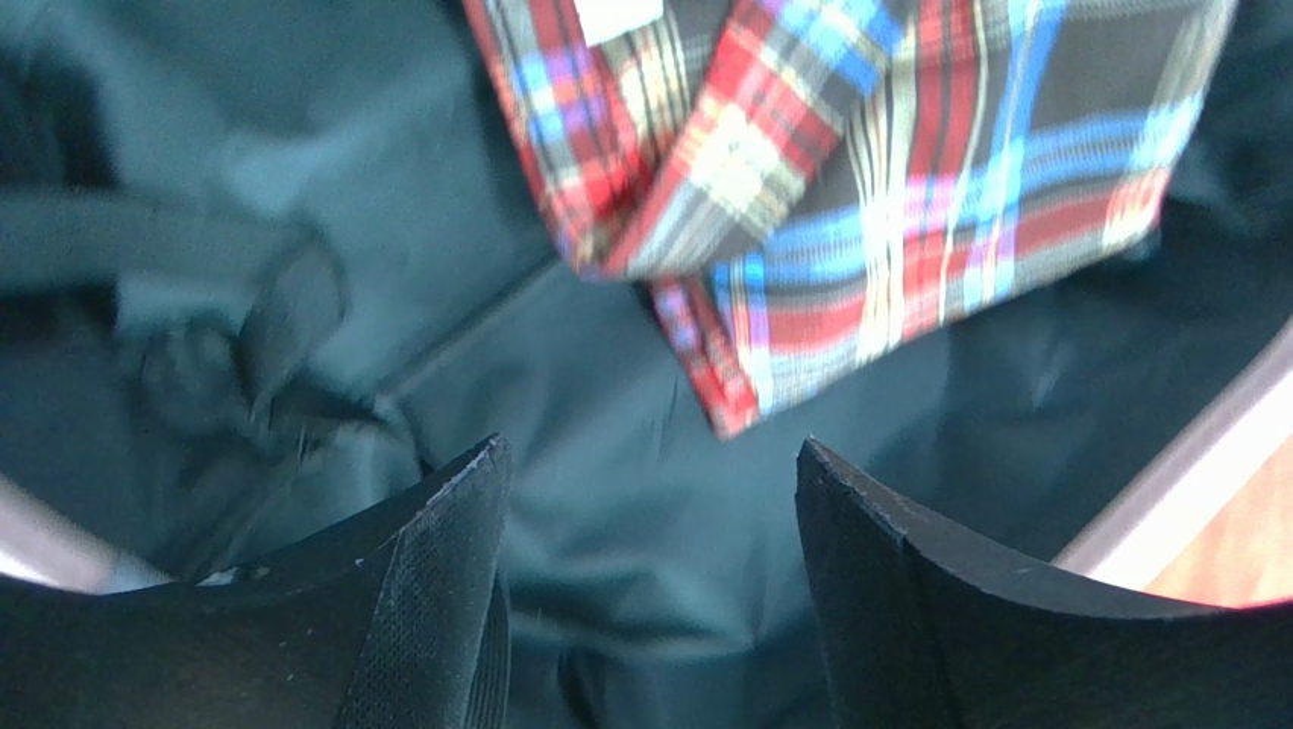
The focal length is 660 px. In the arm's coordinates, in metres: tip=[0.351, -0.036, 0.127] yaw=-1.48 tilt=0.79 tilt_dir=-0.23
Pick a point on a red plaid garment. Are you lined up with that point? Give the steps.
Red plaid garment: at (846, 166)
Where the gripper would land, going straight down: (568, 380)
Gap right in the picture: about 0.089 m
Gap up in the picture: about 0.078 m
Picture right, in the arm's axes = (cos(yaw), sin(yaw)) = (cos(-1.48), sin(-1.48)) = (0.091, -0.996)
Picture up, in the arm's axes = (-sin(yaw), cos(yaw)) = (0.996, 0.091)
Move = gap right * picture right + gap up * picture up = 0.089 * (0.091, -0.996) + 0.078 * (0.996, 0.091) = (0.086, -0.082) m
Goal = tip + move = (0.351, -0.036) + (0.086, -0.082) = (0.437, -0.118) m
Length of the move = sqrt(0.086^2 + (-0.082)^2) = 0.119 m
Lined up (within 0.02 m)? 0.119 >= 0.02, so no
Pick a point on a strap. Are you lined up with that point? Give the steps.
Strap: at (82, 239)
Where the gripper would land, going straight down: (568, 380)
Gap right in the picture: about -0.137 m
Gap up in the picture: about 0.048 m
Picture right, in the arm's axes = (cos(yaw), sin(yaw)) = (cos(-1.48), sin(-1.48)) = (0.091, -0.996)
Picture up, in the arm's axes = (-sin(yaw), cos(yaw)) = (0.996, 0.091)
Move = gap right * picture right + gap up * picture up = -0.137 * (0.091, -0.996) + 0.048 * (0.996, 0.091) = (0.035, 0.141) m
Goal = tip + move = (0.351, -0.036) + (0.035, 0.141) = (0.386, 0.105) m
Length of the move = sqrt(0.035^2 + 0.141^2) = 0.145 m
Lined up (within 0.02 m)? 0.145 >= 0.02, so no
